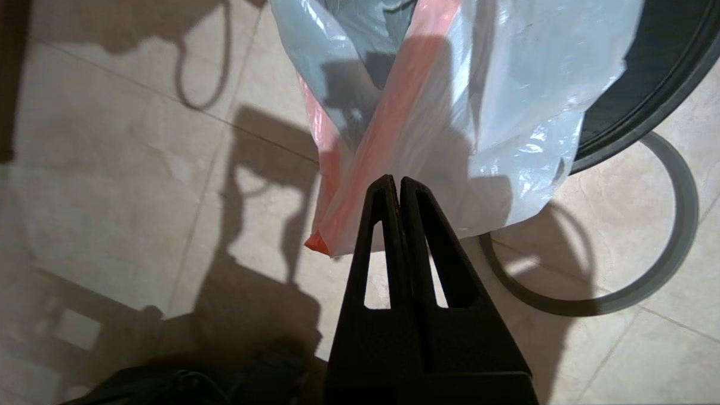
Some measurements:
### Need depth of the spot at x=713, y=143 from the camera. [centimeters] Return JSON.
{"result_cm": 43.7}

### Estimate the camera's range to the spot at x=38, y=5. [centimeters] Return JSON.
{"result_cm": 52.9}

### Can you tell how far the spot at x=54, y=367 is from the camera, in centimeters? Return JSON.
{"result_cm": 66.4}

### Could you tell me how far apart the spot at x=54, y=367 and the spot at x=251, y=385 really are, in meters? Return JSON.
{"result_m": 0.439}

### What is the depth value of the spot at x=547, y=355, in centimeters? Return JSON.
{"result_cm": 52.7}

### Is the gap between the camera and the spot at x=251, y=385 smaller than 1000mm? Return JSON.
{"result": true}

